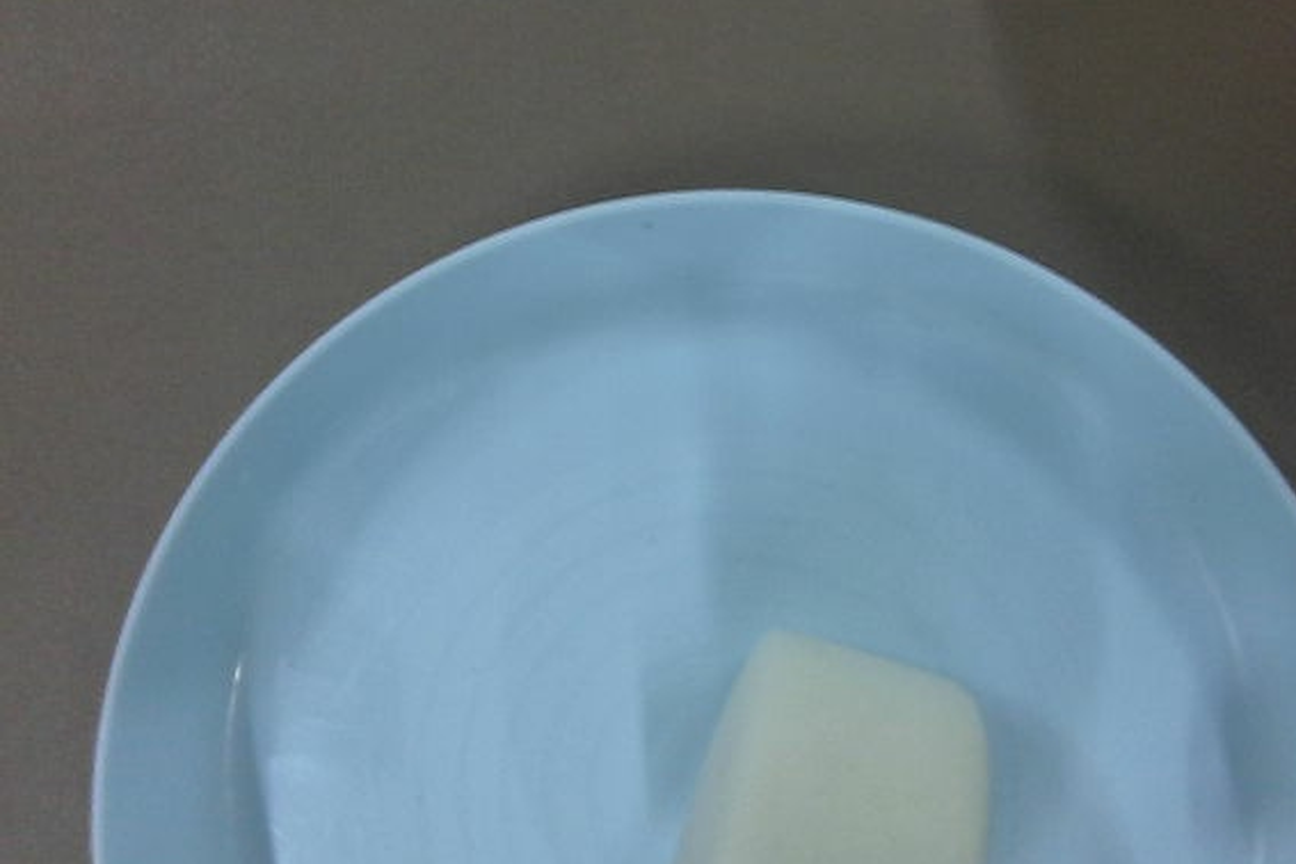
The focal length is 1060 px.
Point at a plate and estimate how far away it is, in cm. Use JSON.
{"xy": [572, 430], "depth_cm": 16.8}
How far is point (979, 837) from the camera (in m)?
0.135
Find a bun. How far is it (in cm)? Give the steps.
Location: (846, 762)
Edges: (707, 760), (988, 760)
Size in pixels = 988 − 707 = 281 px
Physical size ≈ 3.9 cm
Distance = focal length × physical size / size in pixels = 1060 × 3.9 / 281 = 14.7 cm
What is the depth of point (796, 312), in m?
0.164
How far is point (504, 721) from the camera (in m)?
0.168
